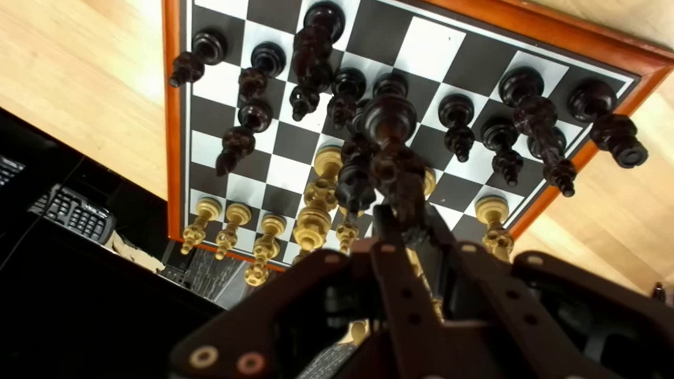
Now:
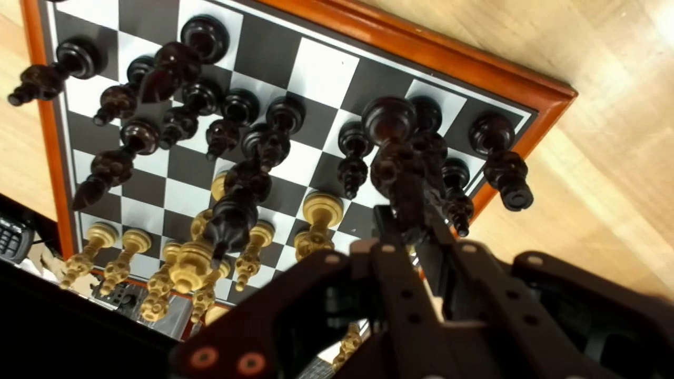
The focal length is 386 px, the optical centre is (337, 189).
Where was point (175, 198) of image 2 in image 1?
[276, 173]
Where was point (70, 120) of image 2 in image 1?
[192, 104]
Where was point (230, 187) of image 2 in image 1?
[349, 155]
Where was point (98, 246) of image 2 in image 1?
[207, 218]
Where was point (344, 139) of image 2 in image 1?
[444, 111]
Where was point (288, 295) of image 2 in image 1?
on the gripper
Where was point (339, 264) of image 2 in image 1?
on the gripper
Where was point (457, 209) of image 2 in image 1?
[561, 171]
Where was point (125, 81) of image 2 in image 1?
[247, 65]
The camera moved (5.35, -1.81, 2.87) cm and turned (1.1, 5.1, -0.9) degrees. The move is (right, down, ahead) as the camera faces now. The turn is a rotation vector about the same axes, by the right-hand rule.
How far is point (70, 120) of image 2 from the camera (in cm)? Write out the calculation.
In image 1: (192, 104)
Lens distortion: small
With the camera's turn undone = (192, 104) rotated by (-1.1, -5.1, 0.9) degrees = (153, 106)
Disparity in x = 153 − 70 = 83 px
Pixels from centre = 153 − 337 = -184 px
Depth = (focal length × move right − pixels from centre × move ahead) / disparity = (386 × 5.35 − (-184) × 2.87) / 83 = (2065.1 − (-528.08)) / 83 = 2593.18 / 83 = 31.2 cm
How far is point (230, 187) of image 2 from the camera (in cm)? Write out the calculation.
In image 1: (349, 155)
Lens distortion: small
With the camera's turn undone = (349, 155) rotated by (-1.1, -5.1, 0.9) degrees = (315, 162)
Disparity in x = 315 − 230 = 85 px
Pixels from centre = 315 − 337 = -22 px
Depth = (focal length × move right − pixels from centre × move ahead) / disparity = (386 × 5.35 − (-22) × 2.87) / 85 = (2065.1 − (-63.14)) / 85 = 2128.24 / 85 = 25.0 cm
